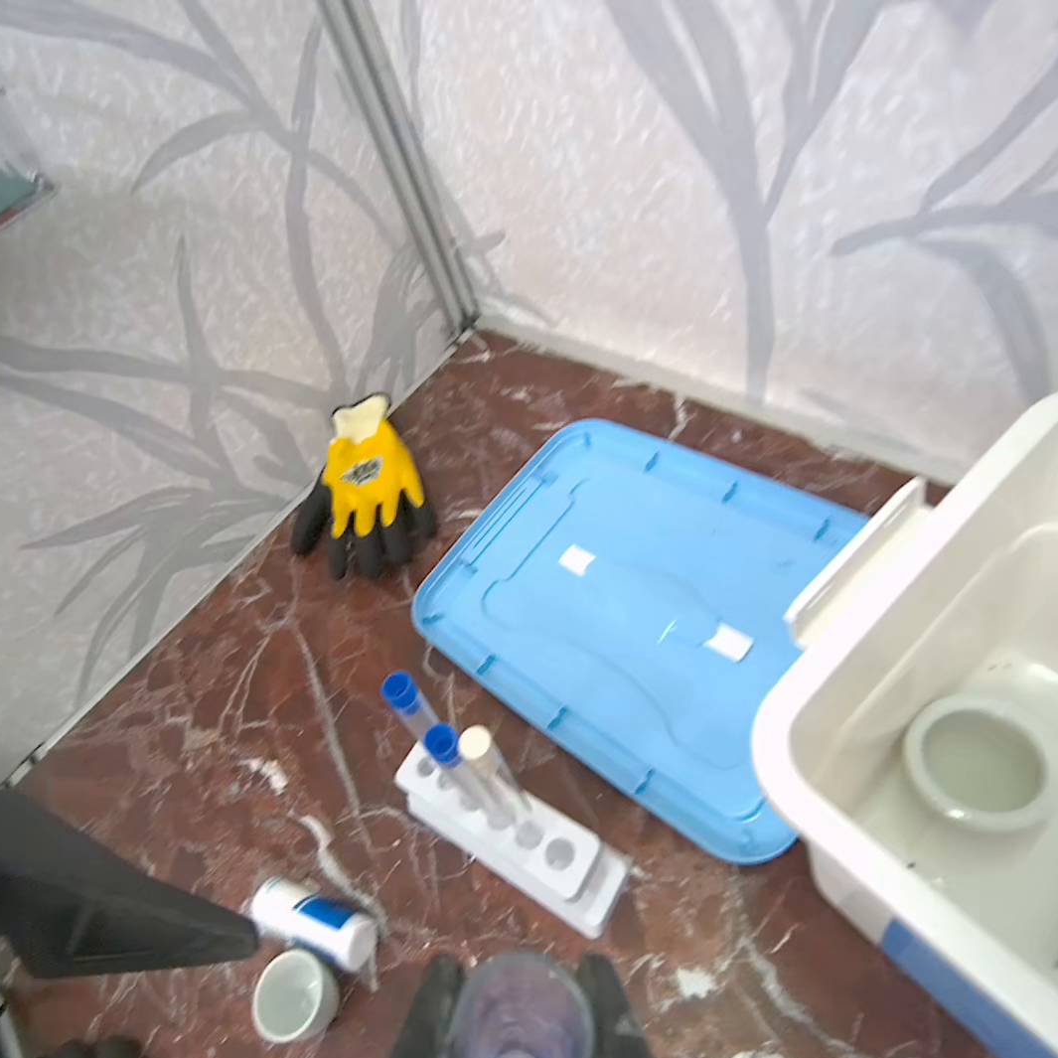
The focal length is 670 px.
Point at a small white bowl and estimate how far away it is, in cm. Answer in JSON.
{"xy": [292, 1007], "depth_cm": 40.6}
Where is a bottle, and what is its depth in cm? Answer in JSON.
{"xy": [292, 912], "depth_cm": 43.4}
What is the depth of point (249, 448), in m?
0.737
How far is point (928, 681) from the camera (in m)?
0.354
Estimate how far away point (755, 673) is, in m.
0.452
